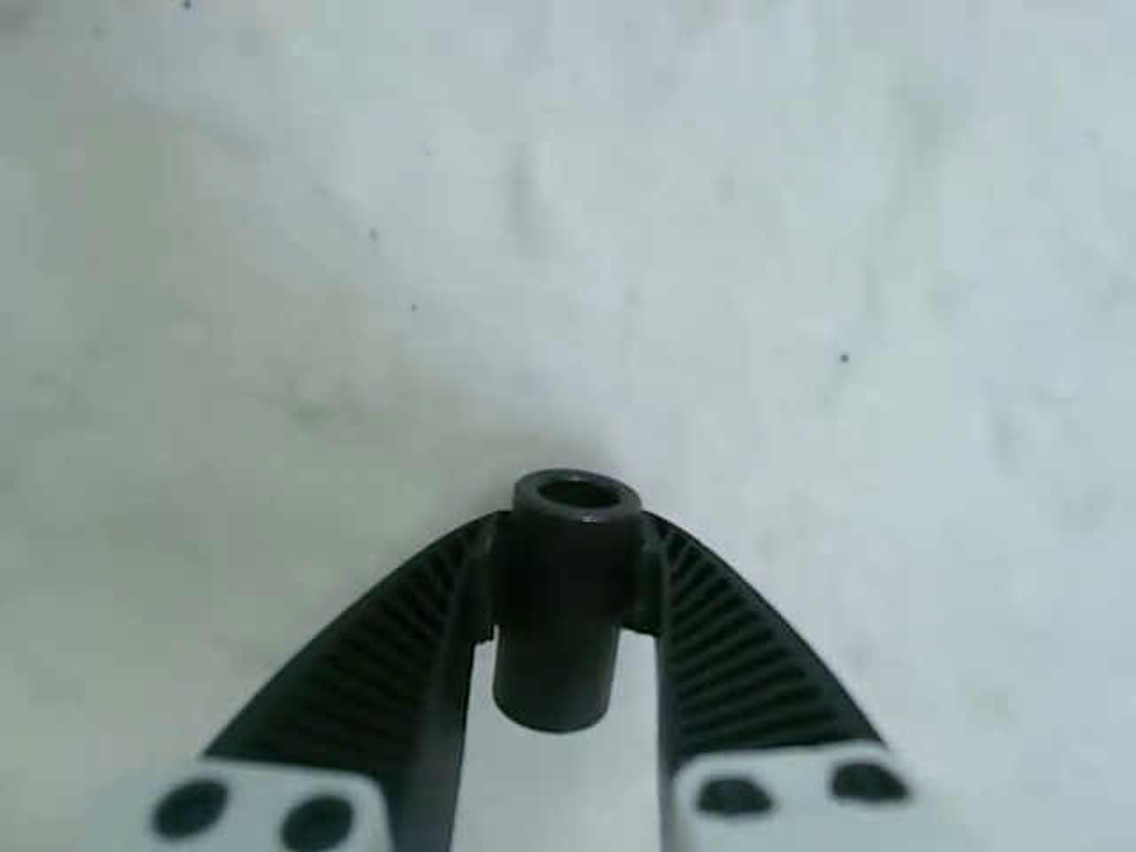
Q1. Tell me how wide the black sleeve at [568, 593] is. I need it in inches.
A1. 0.8 in

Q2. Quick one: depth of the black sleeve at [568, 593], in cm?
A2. 11.1 cm

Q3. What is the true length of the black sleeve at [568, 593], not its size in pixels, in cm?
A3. 3.9 cm

